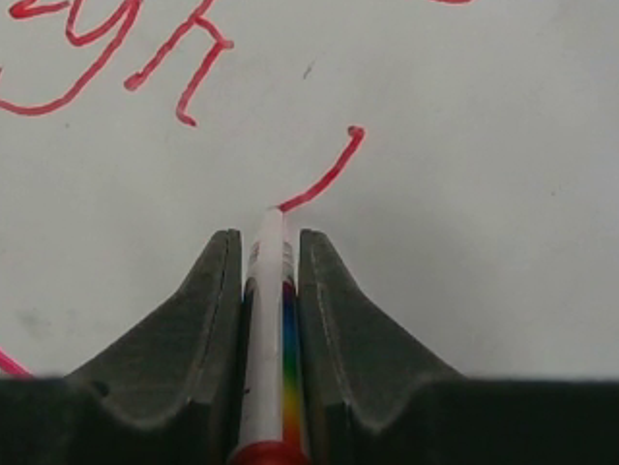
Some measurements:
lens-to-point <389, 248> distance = 20.8 cm
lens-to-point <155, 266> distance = 22.7 cm
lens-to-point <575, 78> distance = 17.8 cm
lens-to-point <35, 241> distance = 23.7 cm
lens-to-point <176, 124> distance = 21.1 cm
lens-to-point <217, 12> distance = 19.6 cm
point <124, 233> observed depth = 22.6 cm
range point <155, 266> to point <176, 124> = 4.4 cm
